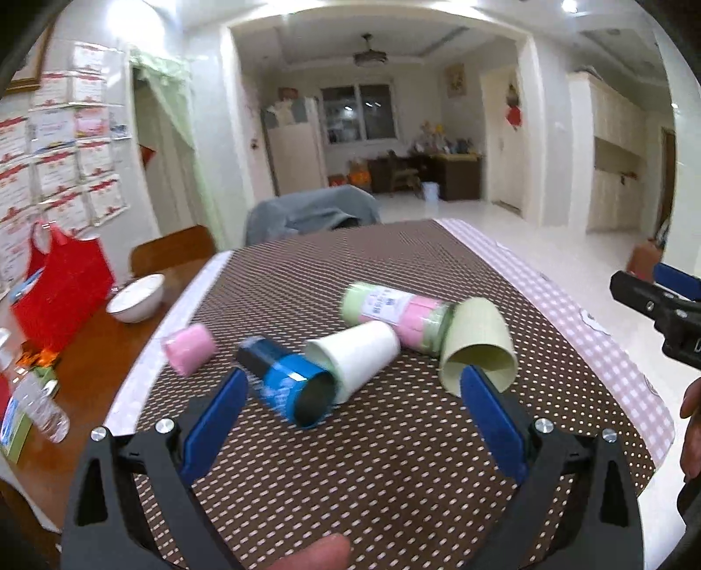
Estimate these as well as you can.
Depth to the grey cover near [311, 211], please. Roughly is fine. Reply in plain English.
The camera is separated from the grey cover near [311, 211] by 0.96 m.
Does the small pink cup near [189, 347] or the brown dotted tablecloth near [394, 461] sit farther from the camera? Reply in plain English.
For the small pink cup near [189, 347] versus the brown dotted tablecloth near [394, 461], the deeper object is the small pink cup.
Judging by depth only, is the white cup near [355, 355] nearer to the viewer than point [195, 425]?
no
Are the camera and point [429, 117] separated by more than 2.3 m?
yes
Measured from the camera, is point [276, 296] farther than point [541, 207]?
no
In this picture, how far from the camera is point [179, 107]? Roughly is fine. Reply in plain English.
The distance between the lens and point [179, 107] is 1.36 m.
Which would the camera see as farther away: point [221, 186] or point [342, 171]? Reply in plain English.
Comparing point [342, 171] and point [221, 186], the more distant object is point [342, 171].
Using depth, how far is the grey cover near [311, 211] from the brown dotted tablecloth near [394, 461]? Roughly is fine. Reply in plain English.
The vector from the grey cover near [311, 211] to the brown dotted tablecloth near [394, 461] has a length of 0.90 m.
